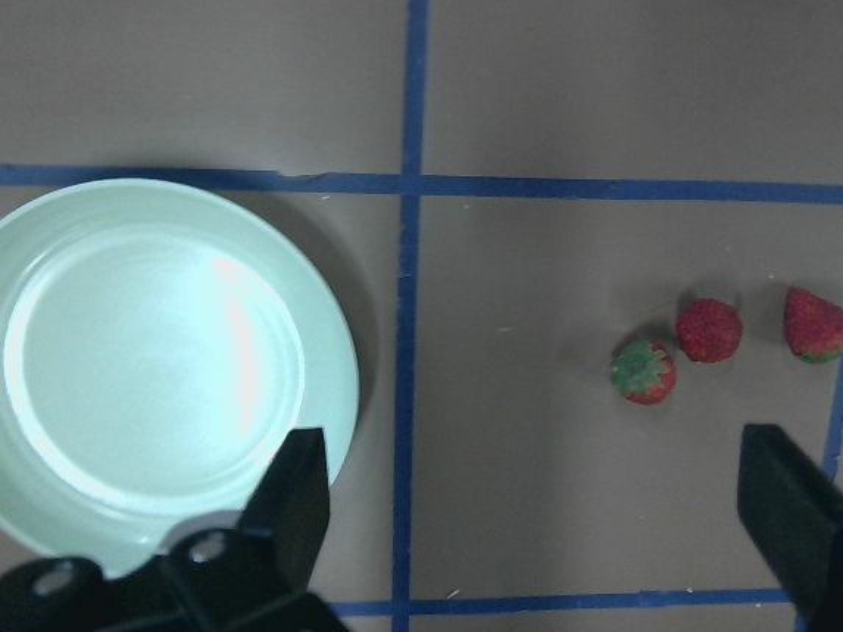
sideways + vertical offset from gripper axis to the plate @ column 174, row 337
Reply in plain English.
The alignment correction needed for the plate @ column 174, row 337 in the gripper's frame is 0.167 metres left and 0.028 metres down.
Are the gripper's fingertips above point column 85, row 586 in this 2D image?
Yes.
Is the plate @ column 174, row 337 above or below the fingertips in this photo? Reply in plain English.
In the photo, the plate @ column 174, row 337 is above the fingertips.
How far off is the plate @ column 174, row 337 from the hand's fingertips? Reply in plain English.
From the fingertips, the distance to the plate comes to 0.241 metres.
